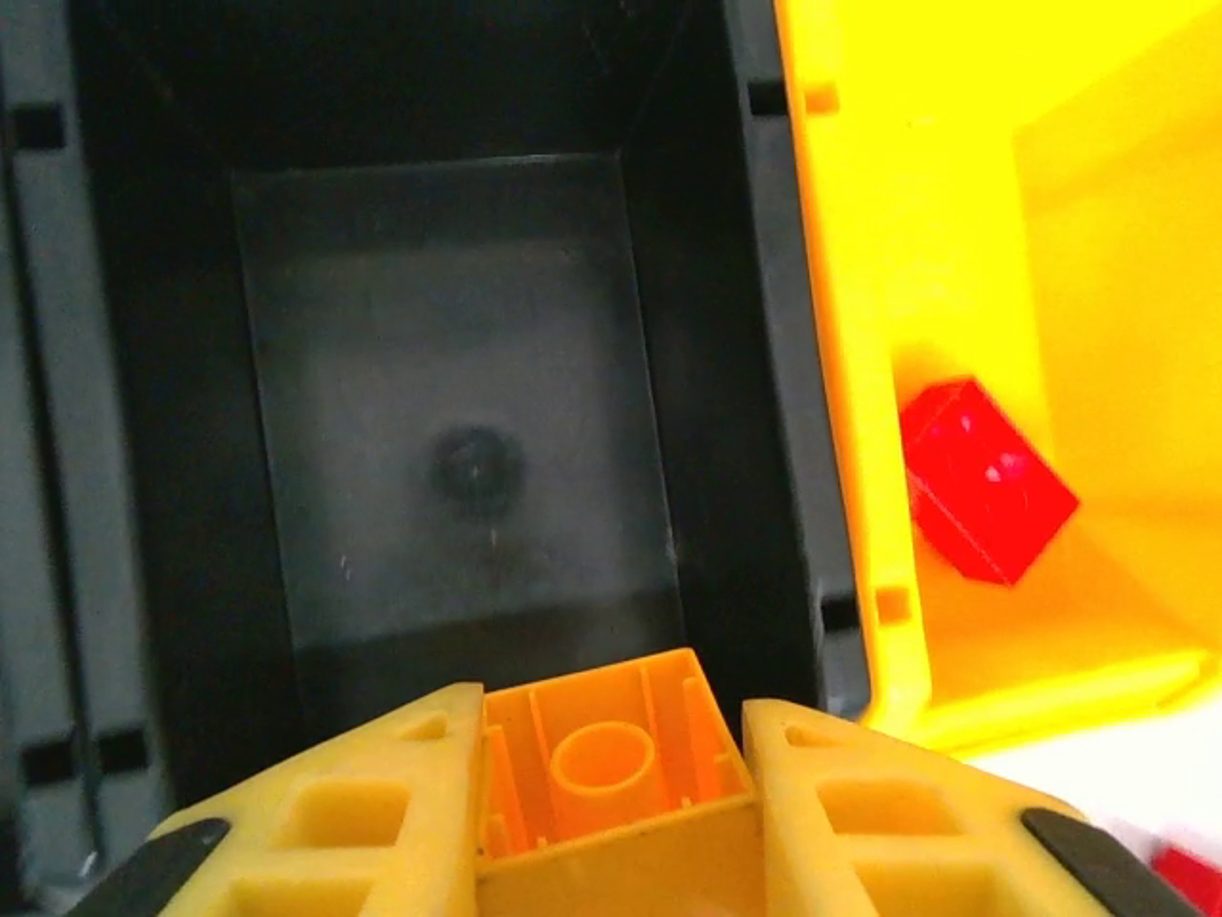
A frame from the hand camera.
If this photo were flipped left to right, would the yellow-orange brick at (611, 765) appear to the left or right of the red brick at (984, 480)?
right
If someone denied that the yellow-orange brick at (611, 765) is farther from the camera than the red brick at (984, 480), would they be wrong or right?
right
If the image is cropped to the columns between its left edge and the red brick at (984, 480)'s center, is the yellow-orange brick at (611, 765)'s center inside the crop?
yes
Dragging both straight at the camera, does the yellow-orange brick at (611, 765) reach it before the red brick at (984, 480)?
yes
